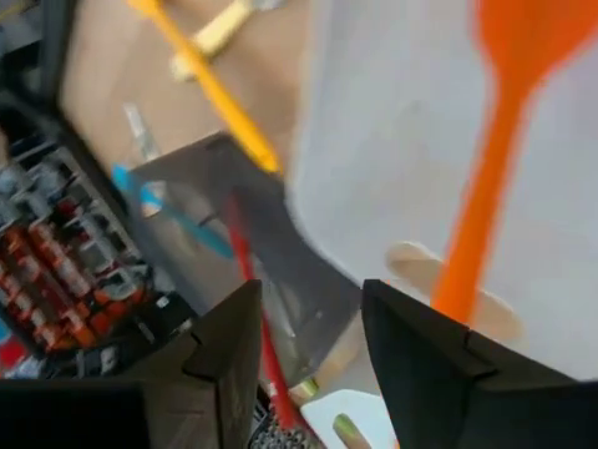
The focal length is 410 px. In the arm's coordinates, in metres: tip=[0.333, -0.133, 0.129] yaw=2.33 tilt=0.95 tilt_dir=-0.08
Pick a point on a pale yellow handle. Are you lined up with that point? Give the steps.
Pale yellow handle: at (213, 36)
Going straight down, the gripper lands at: (520, 108)
Error right in the picture ~ -0.175 m
Error up in the picture ~ -0.031 m, ignoring height (the point only appears above the landing spot because of the viewpoint)
Picture right, in the arm's axes = (cos(yaw), sin(yaw)) = (cos(2.33), sin(2.33)) = (-0.688, 0.725)
Picture up, in the arm's axes = (-sin(yaw), cos(yaw)) = (-0.725, -0.688)
Move = error right * picture right + error up * picture up = -0.175 * (-0.688, 0.725) + (-0.031) * (-0.725, -0.688) = (0.143, -0.106) m
New position = tip + move = (0.333, -0.133) + (0.143, -0.106) = (0.476, -0.239) m
Distance to move = sqrt(0.143**2 + (-0.106)**2) = 0.178 m
Lined up (within 0.02 m)? 0.178 >= 0.02, so no
